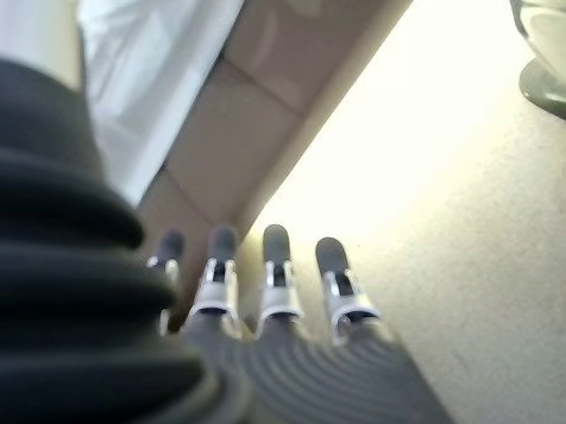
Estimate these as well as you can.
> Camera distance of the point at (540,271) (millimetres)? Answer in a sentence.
The z-distance from the camera to the point at (540,271) is 512 mm.
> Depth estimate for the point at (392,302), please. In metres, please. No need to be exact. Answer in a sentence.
The depth of the point at (392,302) is 0.59 m.
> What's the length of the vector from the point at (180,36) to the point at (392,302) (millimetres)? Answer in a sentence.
The straight-line distance between the point at (180,36) and the point at (392,302) is 500 mm.
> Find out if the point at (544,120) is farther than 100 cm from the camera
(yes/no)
No
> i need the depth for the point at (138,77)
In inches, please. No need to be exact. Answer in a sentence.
Seen from the camera, the point at (138,77) lies at a depth of 18 in.
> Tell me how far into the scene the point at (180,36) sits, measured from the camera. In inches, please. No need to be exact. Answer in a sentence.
The point at (180,36) lies at roughly 18 in from the camera.
